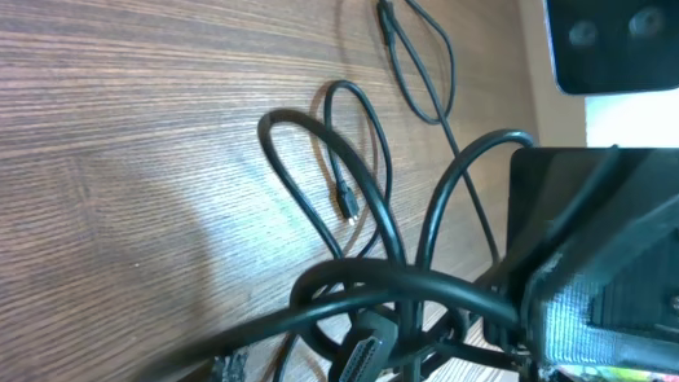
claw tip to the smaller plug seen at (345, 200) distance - 9 inches
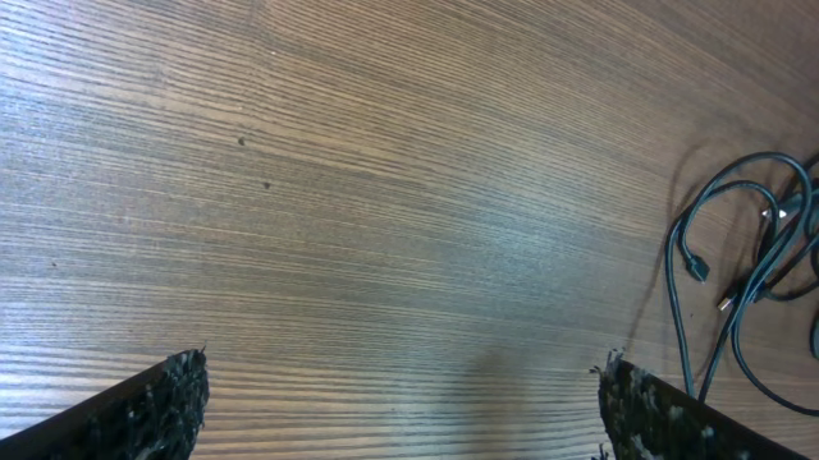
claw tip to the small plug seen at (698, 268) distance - 14 inches
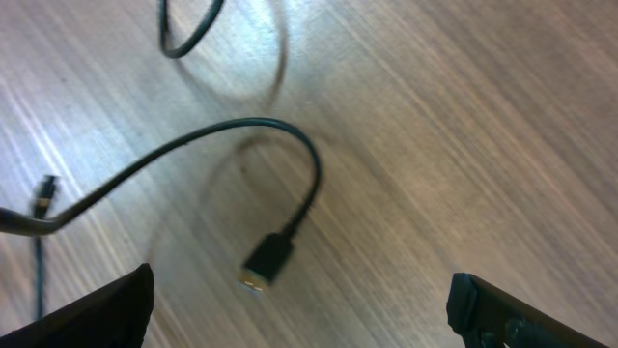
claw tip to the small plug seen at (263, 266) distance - 5 inches
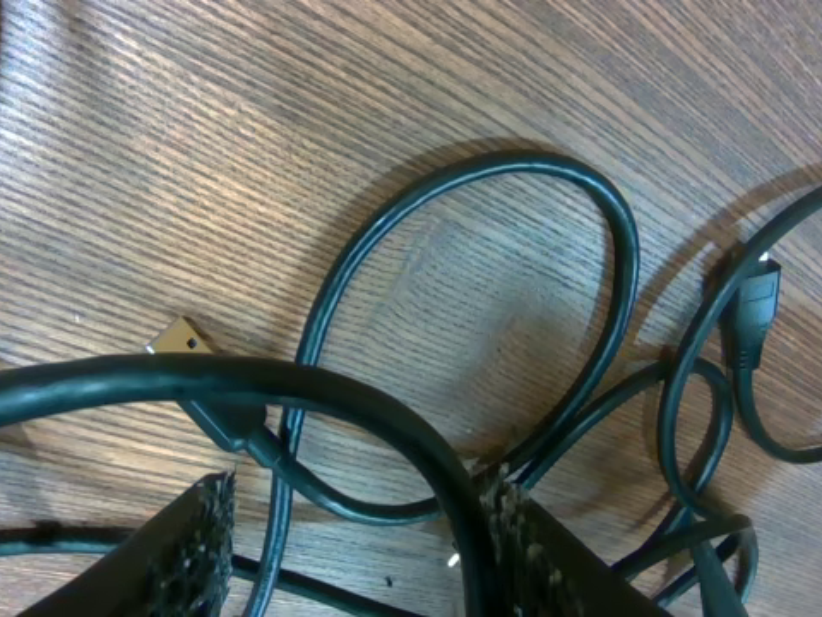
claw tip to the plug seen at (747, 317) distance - 6 inches
